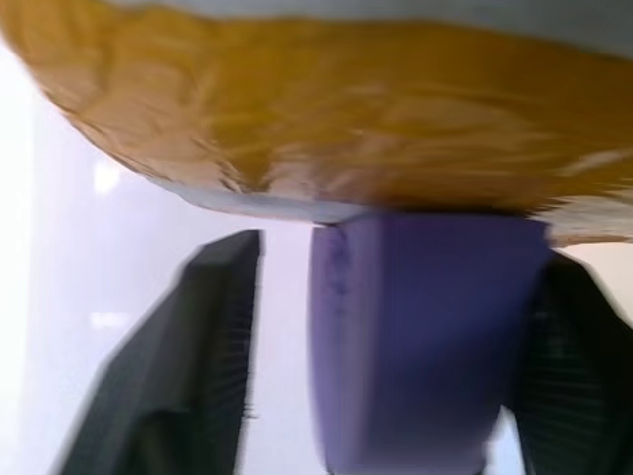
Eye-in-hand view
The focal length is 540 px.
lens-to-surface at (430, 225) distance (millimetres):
73
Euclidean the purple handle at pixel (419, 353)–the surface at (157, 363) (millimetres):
36
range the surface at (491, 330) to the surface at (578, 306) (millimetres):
12
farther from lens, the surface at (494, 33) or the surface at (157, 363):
surface at (157, 363)
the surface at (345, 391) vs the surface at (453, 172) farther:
surface at (345, 391)
